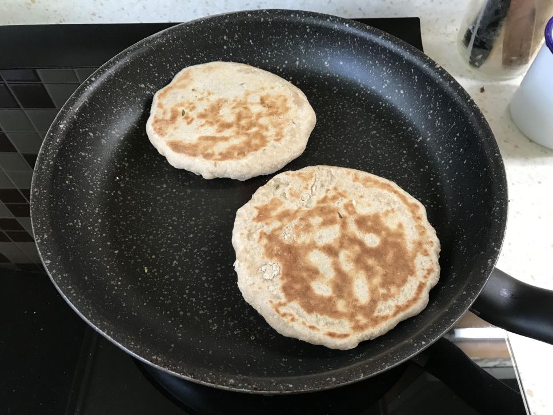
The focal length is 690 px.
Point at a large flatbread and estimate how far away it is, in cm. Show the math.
Pixel: (333, 255)
Endpoints: (232, 241), (438, 268)
Size in the image = sqrt((438 - 232)^2 + (268 - 241)^2) = 208 px
Real size: about 12.2 cm
Depth = focal length * real size / size in the image = 690 * 12.2 / 208 = 40.5 cm
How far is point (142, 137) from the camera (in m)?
0.470
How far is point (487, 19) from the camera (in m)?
0.469
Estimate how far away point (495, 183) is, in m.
0.406
